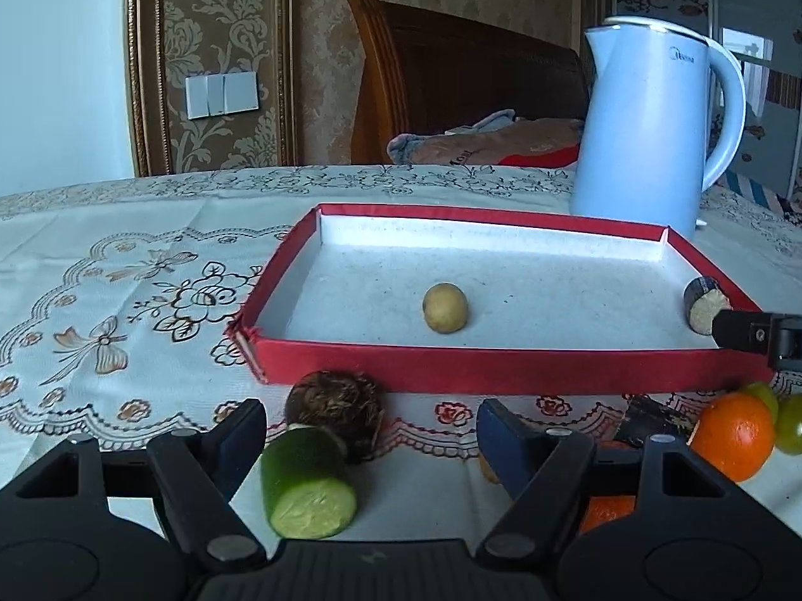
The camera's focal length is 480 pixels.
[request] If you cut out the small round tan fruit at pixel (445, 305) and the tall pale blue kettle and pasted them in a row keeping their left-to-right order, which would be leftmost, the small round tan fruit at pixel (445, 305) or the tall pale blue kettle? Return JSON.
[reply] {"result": "the small round tan fruit"}
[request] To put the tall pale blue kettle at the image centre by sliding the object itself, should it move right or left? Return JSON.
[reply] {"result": "left"}
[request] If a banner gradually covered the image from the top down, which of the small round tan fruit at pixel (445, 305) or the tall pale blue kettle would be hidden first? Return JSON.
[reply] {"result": "the tall pale blue kettle"}
